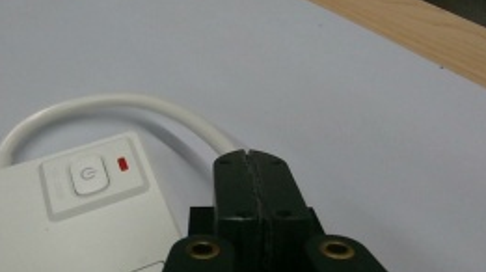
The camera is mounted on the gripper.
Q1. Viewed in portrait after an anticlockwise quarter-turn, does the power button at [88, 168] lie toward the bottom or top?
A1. bottom

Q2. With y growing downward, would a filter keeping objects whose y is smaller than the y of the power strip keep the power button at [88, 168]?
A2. yes

